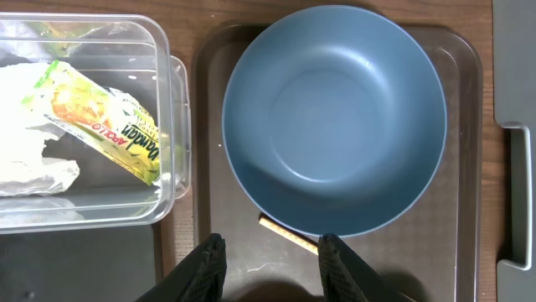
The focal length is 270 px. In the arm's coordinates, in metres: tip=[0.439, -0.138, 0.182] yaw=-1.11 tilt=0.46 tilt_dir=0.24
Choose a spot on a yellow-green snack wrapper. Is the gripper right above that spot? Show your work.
Yellow-green snack wrapper: at (101, 116)
Spot straight below the gripper: (250, 189)
Gap right in the image: about -0.135 m
Gap up in the image: about 0.063 m
Image right, in the arm's axes = (cos(yaw), sin(yaw)) = (cos(-1.11), sin(-1.11)) = (0.445, -0.896)
Image up, in the arm's axes = (-sin(yaw), cos(yaw)) = (0.896, 0.445)
Move = gap right * image right + gap up * image up = -0.135 * (0.445, -0.896) + 0.063 * (0.896, 0.445) = (-0.004, 0.149) m
Goal = tip + move = (0.439, -0.138) + (-0.004, 0.149) = (0.435, 0.011) m
Length of the move = sqrt((-0.004)^2 + 0.149^2) = 0.149 m
Lined up (within 0.02 m)? 0.149 >= 0.02, so no
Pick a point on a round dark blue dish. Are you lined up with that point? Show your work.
Round dark blue dish: at (333, 117)
Spot straight below the gripper: (250, 189)
Gap right in the image: about 0.087 m
Gap up in the image: about 0.067 m
Image right, in the arm's axes = (cos(yaw), sin(yaw)) = (cos(-1.11), sin(-1.11)) = (0.445, -0.896)
Image up, in the arm's axes = (-sin(yaw), cos(yaw)) = (0.896, 0.445)
Move = gap right * image right + gap up * image up = 0.087 * (0.445, -0.896) + 0.067 * (0.896, 0.445) = (0.099, -0.048) m
Goal = tip + move = (0.439, -0.138) + (0.099, -0.048) = (0.538, -0.186) m
Length of the move = sqrt(0.099^2 + (-0.048)^2) = 0.110 m
Lined up (within 0.02 m)? 0.110 >= 0.02, so no
